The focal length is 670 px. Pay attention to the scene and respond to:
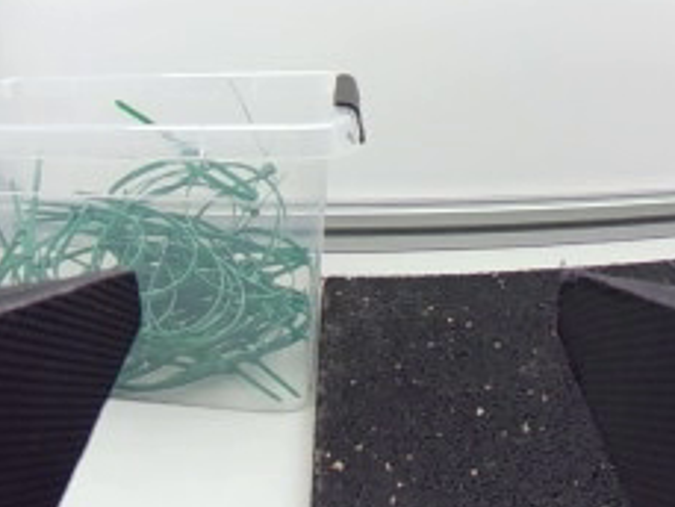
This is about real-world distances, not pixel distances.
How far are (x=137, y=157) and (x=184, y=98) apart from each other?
0.560ft

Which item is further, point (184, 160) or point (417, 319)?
point (417, 319)

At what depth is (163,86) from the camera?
0.465 m

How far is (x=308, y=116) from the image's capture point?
464 millimetres

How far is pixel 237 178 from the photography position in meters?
0.316

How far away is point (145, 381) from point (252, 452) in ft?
0.259

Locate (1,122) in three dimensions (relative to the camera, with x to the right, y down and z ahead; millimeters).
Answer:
(-256, -89, 457)

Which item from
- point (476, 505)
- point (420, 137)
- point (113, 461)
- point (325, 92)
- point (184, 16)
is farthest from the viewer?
point (420, 137)

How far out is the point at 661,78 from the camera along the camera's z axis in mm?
599

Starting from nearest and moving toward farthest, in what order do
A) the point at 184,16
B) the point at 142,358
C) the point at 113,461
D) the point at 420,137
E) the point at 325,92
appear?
the point at 113,461
the point at 142,358
the point at 325,92
the point at 184,16
the point at 420,137

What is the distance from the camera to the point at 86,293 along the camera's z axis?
3.58 inches

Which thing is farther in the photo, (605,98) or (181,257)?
(605,98)

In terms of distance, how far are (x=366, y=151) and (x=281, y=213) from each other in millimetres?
313

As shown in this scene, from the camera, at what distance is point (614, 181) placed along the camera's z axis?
2.102 ft

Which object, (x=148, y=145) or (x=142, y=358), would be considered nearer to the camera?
(x=148, y=145)

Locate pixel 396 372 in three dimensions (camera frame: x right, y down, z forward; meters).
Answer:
(0.036, 0.074, 0.407)

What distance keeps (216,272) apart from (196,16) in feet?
1.075

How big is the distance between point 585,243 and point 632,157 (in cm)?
11.1

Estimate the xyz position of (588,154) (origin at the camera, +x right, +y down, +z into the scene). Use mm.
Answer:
(250, -91, 630)

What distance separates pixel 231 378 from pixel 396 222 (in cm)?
27.3

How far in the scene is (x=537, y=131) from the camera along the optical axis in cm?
62.0

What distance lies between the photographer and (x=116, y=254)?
34.8 cm

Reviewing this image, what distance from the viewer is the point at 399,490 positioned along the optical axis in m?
0.310
